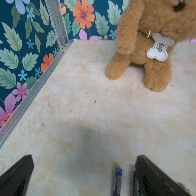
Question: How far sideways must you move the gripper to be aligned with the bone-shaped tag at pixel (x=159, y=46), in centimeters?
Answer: Right 13.9 cm

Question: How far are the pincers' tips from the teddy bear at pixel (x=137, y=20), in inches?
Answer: 8.4 in

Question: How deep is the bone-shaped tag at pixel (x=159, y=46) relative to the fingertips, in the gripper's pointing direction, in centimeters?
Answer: 16.8 cm

